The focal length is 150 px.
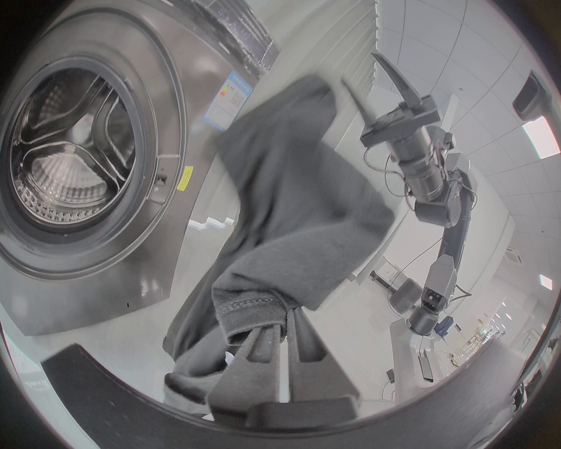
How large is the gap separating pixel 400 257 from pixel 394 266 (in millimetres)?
176

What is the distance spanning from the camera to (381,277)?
2.127 meters

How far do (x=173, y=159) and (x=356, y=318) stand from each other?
1.447 metres

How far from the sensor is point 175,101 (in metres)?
0.171

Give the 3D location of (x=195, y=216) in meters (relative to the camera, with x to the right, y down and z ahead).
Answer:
(-0.574, -0.055, 0.954)

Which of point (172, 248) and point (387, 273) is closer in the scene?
point (172, 248)

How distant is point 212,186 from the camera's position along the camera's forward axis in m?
0.900

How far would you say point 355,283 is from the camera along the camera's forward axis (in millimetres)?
1685

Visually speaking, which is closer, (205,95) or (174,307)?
(205,95)

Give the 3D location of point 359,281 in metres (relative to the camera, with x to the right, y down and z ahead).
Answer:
(0.990, 0.708, 1.685)

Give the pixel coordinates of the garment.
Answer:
(291, 204)

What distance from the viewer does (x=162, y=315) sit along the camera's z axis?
0.399 metres

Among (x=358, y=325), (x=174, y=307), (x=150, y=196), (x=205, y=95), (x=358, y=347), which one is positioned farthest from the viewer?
(x=358, y=325)

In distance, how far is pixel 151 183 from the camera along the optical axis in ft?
0.748

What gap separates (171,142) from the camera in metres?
0.214

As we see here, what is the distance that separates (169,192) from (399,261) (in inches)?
108.56

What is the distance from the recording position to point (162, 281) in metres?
0.382

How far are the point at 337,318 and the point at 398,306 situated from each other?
1509mm
